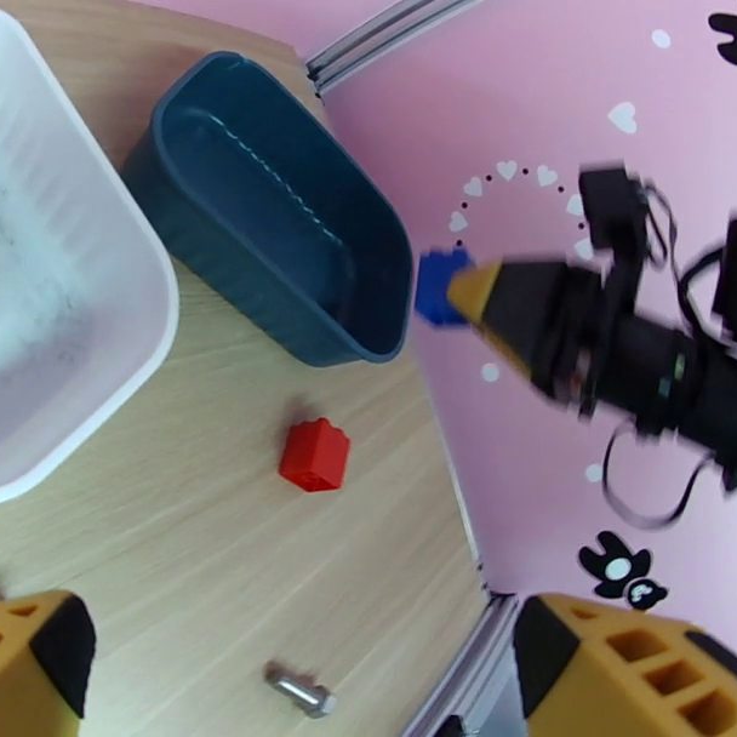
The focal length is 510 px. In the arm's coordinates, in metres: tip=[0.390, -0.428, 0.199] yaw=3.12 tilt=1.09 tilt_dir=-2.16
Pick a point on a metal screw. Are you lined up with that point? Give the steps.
Metal screw: at (310, 697)
Spot straight below the gripper: (31, 573)
Error right in the picture ~ 0.184 m
Error up in the picture ~ -0.082 m
Picture right, in the arm's axes = (cos(yaw), sin(yaw)) = (cos(3.12), sin(3.12)) = (-1.000, 0.022)
Picture up, in the arm's axes = (-sin(yaw), cos(yaw)) = (-0.022, -1.000)
Move = error right * picture right + error up * picture up = 0.184 * (-1.000, 0.022) + (-0.082) * (-0.022, -1.000) = (-0.182, 0.086) m
Goal = tip + move = (0.390, -0.428) + (-0.182, 0.086) = (0.208, -0.342) m
Distance to move = sqrt((-0.182)**2 + 0.086**2) = 0.201 m
Lined up (within 0.02 m)? 0.201 >= 0.02, so no
